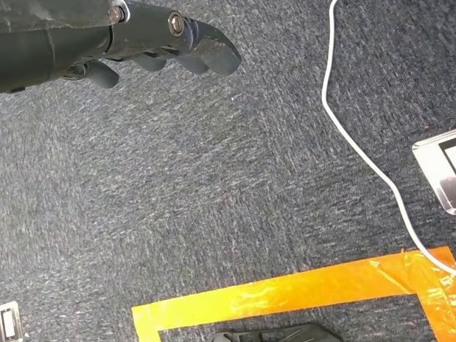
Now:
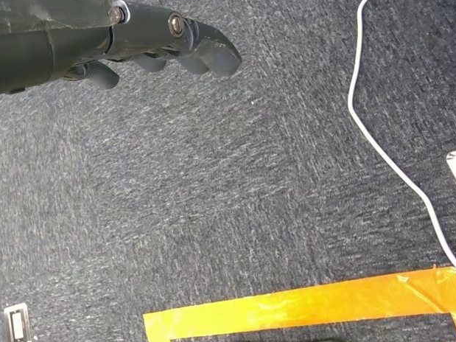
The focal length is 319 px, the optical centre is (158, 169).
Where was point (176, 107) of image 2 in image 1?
[159, 105]
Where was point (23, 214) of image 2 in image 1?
[12, 213]
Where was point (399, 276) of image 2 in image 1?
[371, 261]
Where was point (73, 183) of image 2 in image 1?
[60, 182]
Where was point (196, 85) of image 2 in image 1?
[178, 83]
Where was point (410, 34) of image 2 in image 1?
[378, 31]
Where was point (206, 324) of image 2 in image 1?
[192, 314]
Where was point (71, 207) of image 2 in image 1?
[59, 205]
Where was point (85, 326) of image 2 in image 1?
[76, 322]
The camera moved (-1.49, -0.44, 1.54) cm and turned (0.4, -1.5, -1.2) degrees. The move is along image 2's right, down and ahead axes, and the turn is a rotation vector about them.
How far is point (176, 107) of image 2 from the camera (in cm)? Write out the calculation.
Match in image 1: (159, 105)
Lens distortion: small
Without the rotation = (159, 105) rotated by (-0.4, 1.5, 1.2) degrees = (169, 107)
Shift in x = 169 - 176 = -7 px, too small to triangulate
Depth by eye ~ 69.9 cm
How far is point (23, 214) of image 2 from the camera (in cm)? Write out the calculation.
Match in image 1: (12, 213)
Lens distortion: small
Without the rotation = (12, 213) rotated by (-0.4, 1.5, 1.2) degrees = (21, 212)
Shift in x = 21 - 23 = -2 px, too small to triangulate
Depth by eye ~ 95.2 cm
